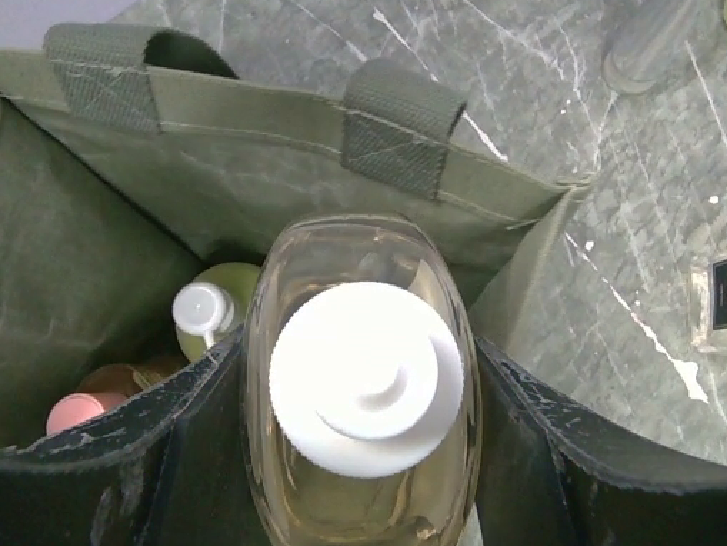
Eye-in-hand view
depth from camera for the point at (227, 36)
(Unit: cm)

53.2 centimetres.

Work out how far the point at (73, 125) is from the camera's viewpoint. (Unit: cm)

25.0 centimetres.

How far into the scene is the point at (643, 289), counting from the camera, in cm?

45.3 centimetres.

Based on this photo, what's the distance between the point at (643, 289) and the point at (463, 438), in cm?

39.2 centimetres.

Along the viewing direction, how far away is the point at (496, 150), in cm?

48.7 centimetres.

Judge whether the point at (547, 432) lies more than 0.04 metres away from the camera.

Yes.

